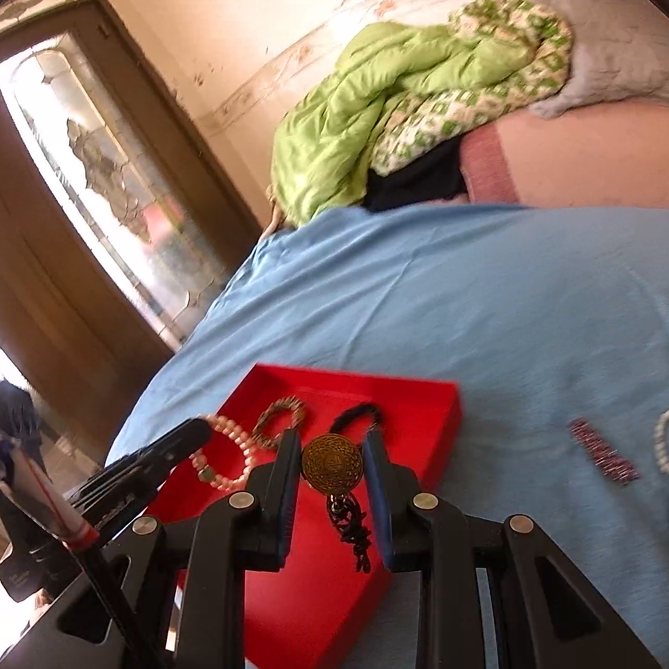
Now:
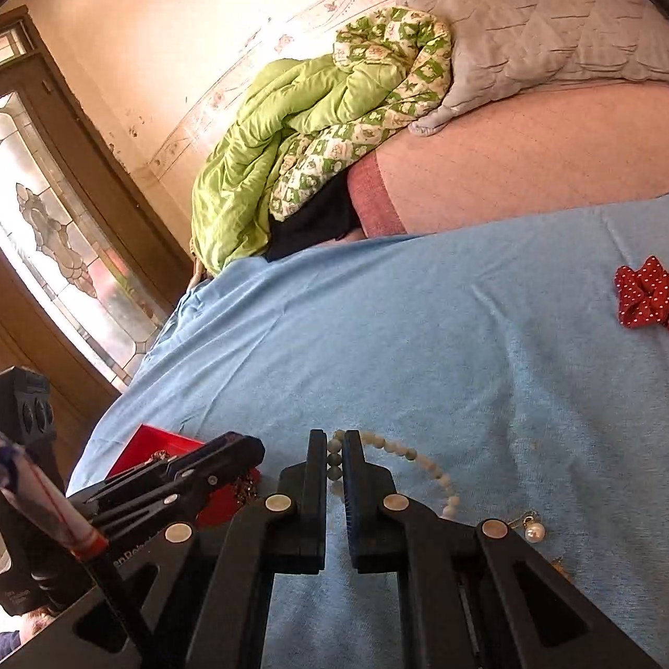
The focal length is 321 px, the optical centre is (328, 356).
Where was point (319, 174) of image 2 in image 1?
[436, 133]
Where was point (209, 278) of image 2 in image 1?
[289, 227]
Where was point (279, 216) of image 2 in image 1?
[383, 171]
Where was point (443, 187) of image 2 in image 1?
[559, 167]
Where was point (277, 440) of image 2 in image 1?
[470, 378]
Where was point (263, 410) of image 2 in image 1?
[434, 348]
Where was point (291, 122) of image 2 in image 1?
[406, 80]
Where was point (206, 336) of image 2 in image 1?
[308, 281]
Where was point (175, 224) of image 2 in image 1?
[239, 175]
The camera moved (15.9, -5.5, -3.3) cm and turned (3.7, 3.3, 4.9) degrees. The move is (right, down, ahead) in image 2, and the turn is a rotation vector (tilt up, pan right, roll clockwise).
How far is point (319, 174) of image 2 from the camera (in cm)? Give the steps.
Match in image 1: (436, 133)
Lens distortion: too large to triangulate
Depth by eye ≈ 54.6 cm
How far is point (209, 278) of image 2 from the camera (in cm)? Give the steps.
Match in image 1: (289, 227)
Lens distortion: too large to triangulate
Depth by eye ≈ 89.6 cm
